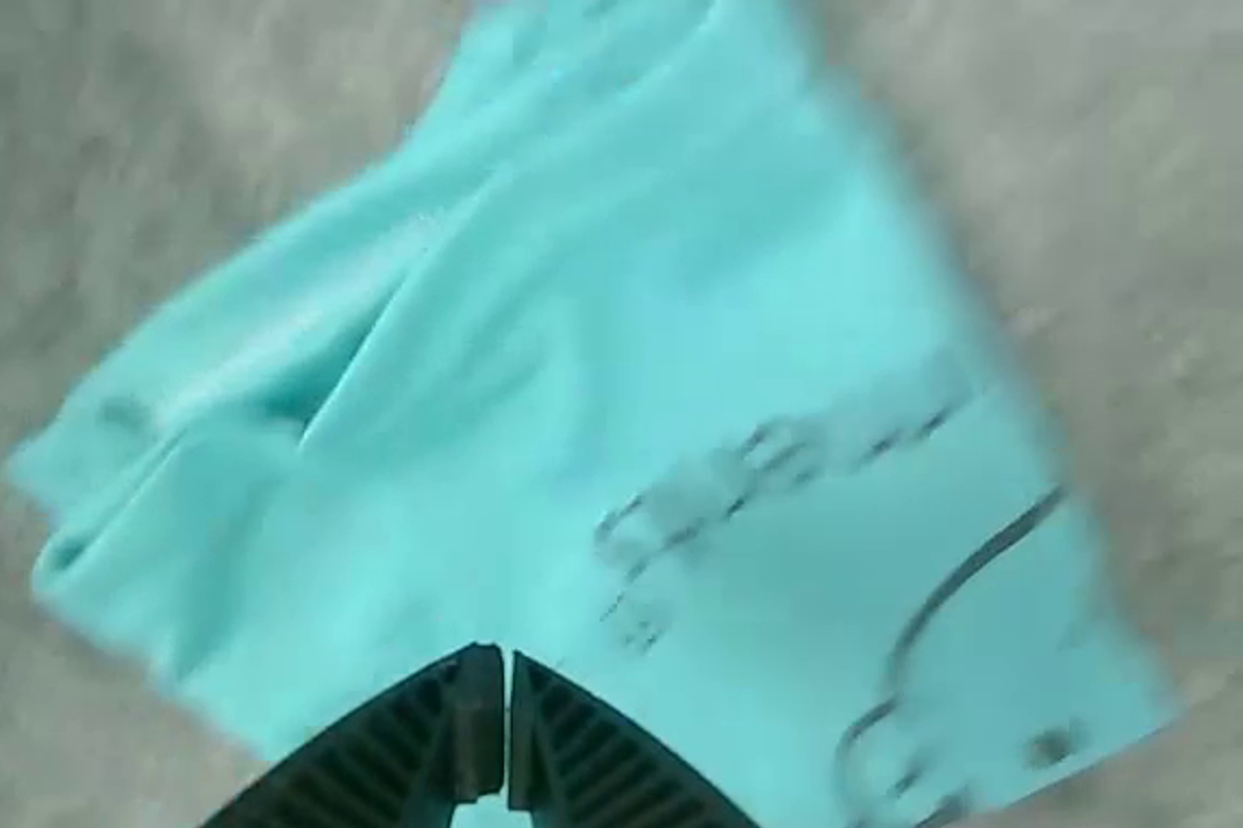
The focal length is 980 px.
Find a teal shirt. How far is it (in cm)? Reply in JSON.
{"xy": [570, 387], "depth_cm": 17.4}
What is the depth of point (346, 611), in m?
0.191
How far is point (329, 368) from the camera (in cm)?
17.1
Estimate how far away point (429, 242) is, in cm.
16.3
